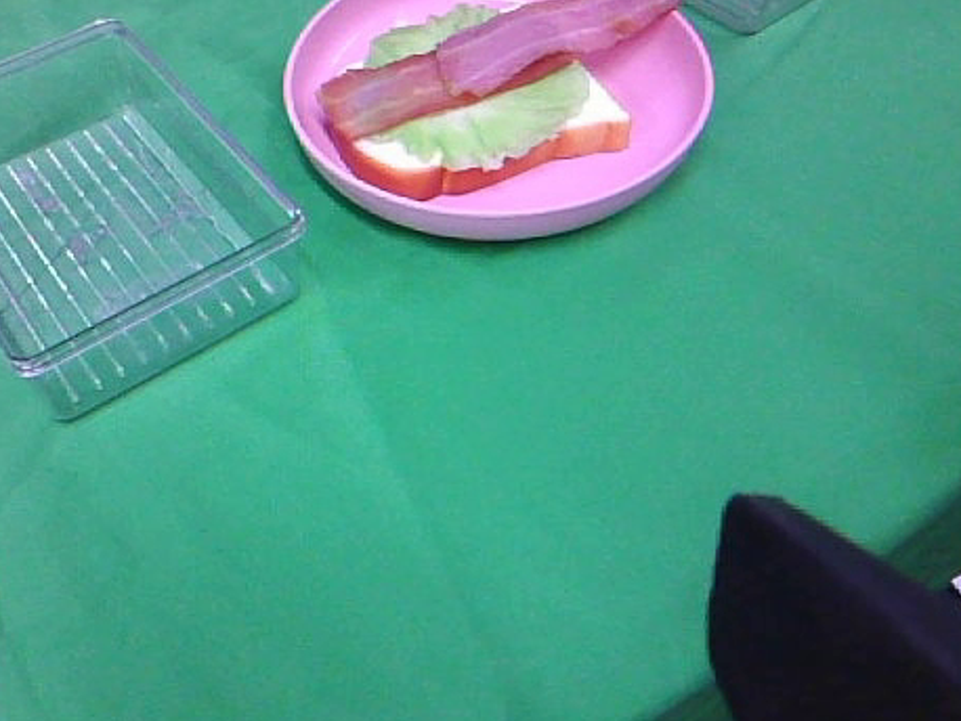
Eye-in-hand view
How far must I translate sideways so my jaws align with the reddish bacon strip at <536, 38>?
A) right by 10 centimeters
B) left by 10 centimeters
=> A)
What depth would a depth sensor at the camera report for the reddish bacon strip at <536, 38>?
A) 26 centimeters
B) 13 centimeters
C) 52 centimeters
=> C)
